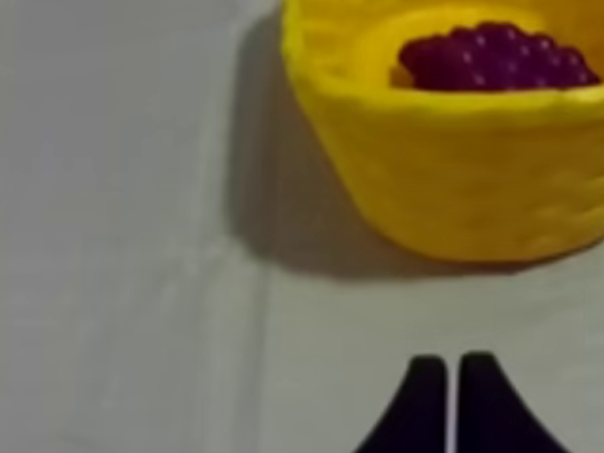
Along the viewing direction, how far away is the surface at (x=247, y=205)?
15 in
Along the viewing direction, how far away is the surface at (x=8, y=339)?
14 in
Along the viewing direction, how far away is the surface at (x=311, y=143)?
16 in
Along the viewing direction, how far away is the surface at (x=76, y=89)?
19 in
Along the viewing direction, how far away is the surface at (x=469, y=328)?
12 in
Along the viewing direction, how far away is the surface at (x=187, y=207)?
15 in
